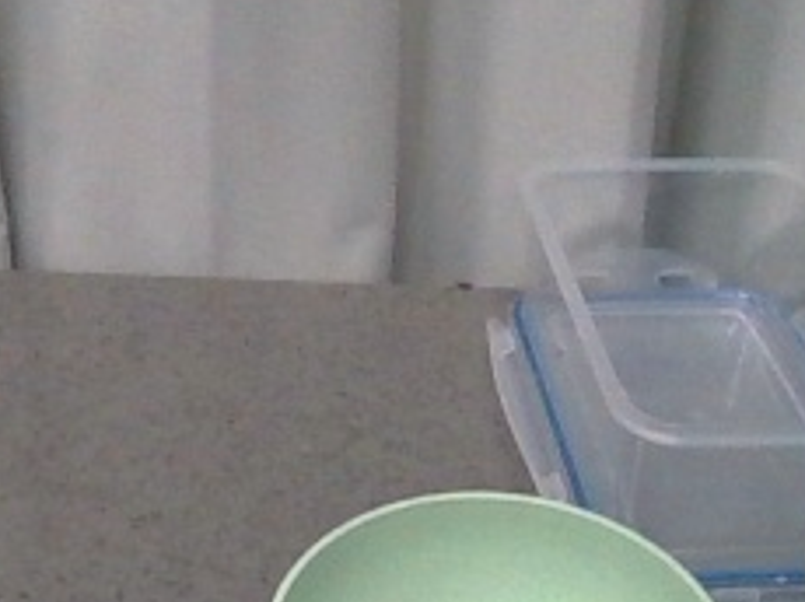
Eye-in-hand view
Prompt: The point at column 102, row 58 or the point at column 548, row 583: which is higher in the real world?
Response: The point at column 102, row 58

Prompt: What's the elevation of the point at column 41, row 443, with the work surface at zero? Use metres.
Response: Approx. 0.000 m

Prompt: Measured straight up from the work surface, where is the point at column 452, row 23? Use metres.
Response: Approx. 0.128 m

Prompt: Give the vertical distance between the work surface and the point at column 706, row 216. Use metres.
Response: Approx. 0.040 m

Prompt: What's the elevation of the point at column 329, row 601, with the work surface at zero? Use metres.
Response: Approx. 0.047 m

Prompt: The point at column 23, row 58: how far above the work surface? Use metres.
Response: Approx. 0.113 m

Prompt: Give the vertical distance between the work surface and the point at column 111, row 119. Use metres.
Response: Approx. 0.085 m

